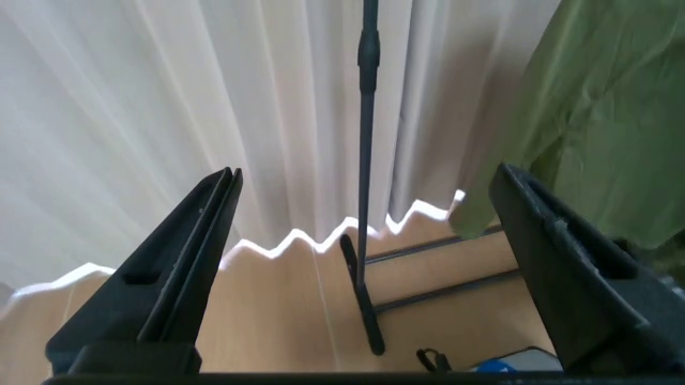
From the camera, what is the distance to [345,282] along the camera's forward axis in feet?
3.875

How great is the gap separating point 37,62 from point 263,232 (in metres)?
0.735

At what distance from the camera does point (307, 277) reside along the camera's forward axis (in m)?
1.204

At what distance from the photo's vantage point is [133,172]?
89.2 cm

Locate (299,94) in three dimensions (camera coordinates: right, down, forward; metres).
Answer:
(-0.094, -0.235, 0.832)

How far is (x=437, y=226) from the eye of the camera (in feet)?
4.280

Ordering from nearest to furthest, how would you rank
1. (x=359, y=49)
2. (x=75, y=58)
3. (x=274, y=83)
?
(x=359, y=49) < (x=75, y=58) < (x=274, y=83)

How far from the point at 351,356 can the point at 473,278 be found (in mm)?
470

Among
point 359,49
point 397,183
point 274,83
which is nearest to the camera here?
point 359,49

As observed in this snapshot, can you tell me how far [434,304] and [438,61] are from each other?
2.381ft

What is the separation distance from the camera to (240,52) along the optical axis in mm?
726

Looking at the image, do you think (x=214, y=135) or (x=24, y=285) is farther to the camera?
(x=24, y=285)

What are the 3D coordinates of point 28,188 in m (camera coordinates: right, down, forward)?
(-0.764, -0.012, 0.859)

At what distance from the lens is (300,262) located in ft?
4.079

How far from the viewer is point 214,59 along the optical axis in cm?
69.7

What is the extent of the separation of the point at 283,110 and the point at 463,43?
461 mm

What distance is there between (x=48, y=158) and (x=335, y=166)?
709 millimetres

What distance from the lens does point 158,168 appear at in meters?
0.888

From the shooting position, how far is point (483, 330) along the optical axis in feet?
3.438

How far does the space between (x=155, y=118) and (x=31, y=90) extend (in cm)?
21.9

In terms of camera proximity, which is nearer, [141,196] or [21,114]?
[21,114]

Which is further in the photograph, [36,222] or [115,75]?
[36,222]

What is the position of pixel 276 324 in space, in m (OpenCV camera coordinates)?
(-0.196, 0.415, 1.108)
